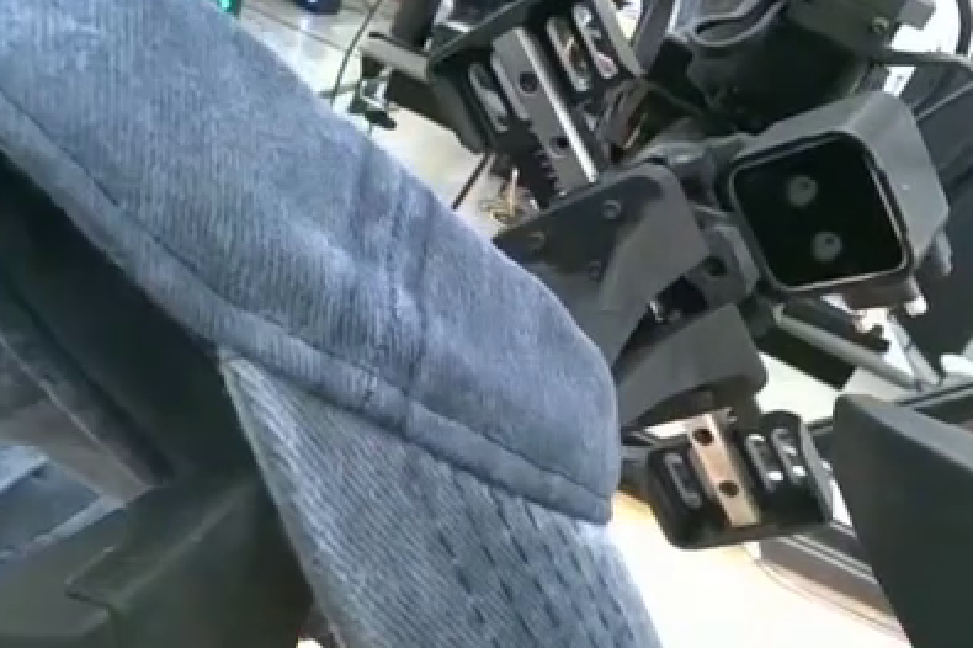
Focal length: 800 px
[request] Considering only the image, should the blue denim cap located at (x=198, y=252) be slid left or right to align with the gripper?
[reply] right
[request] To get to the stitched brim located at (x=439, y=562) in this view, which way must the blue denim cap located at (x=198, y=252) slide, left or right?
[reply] right
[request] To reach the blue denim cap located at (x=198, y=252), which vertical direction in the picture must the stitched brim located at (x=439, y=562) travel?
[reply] up
